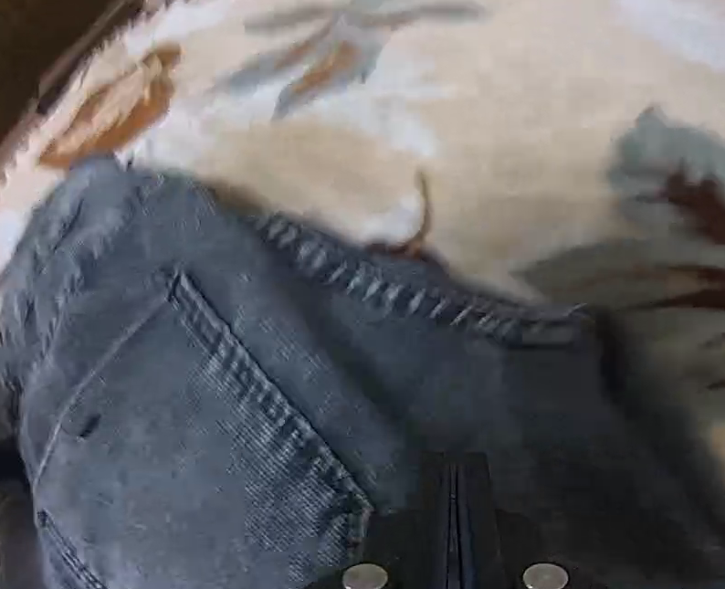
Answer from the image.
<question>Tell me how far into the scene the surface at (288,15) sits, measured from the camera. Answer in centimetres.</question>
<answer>33.1 cm</answer>
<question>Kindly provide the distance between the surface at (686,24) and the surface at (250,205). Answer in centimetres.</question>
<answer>21.0 cm</answer>
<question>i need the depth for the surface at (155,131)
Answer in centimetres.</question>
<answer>31.9 cm</answer>
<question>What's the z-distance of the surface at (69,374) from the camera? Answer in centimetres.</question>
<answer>19.0 cm</answer>
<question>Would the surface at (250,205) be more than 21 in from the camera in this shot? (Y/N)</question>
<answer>N</answer>
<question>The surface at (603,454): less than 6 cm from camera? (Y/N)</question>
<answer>N</answer>
